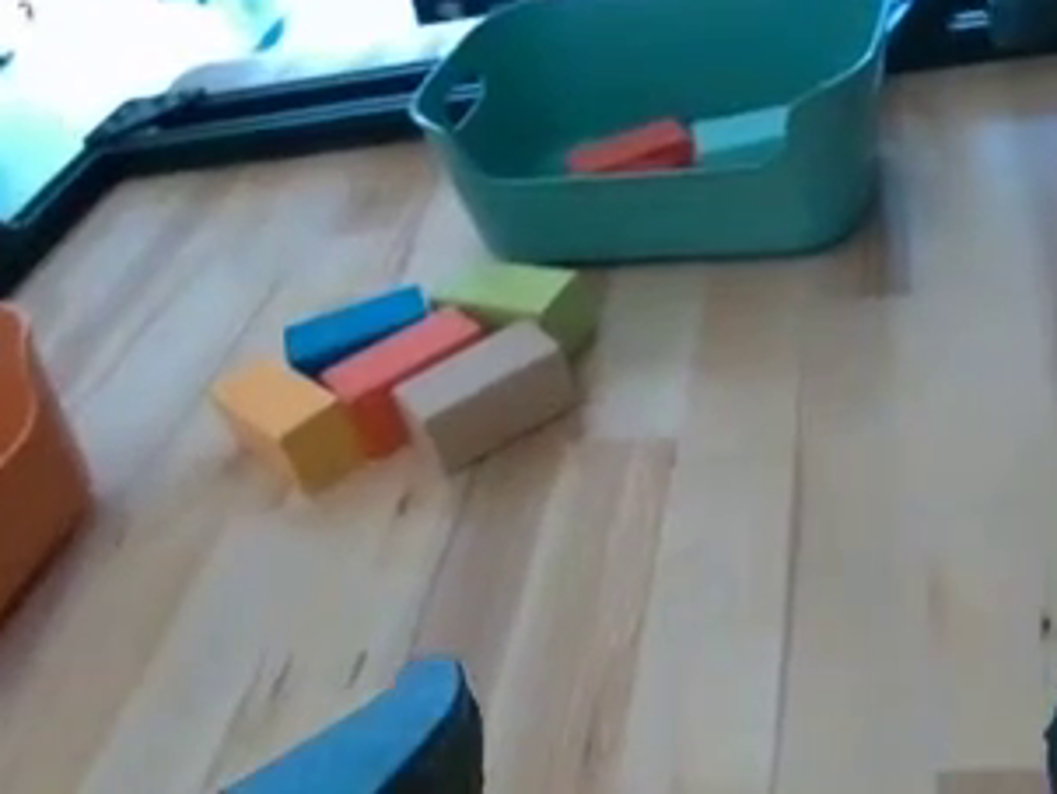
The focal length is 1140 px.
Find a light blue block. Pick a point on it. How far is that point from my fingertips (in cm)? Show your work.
Where the fingertips would meet: at (763, 716), depth ~ 11.0 cm
Light blue block: at (323, 337), depth ~ 47.1 cm
Ahead = object depth - fingertip depth = 47.1 - 11.0 = 36.1 cm
Right of the fingertips ~ -14.9 cm
Down from the fingertips ~ -9.4 cm
Straight-line distance = sqrt(ahead**2 + right**2 + down**2) = sqrt(36.1**2 + (-14.9)**2 + (-9.4)**2) = 40.2 cm
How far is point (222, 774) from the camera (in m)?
0.351
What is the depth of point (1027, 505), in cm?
37.0
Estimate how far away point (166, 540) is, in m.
0.443
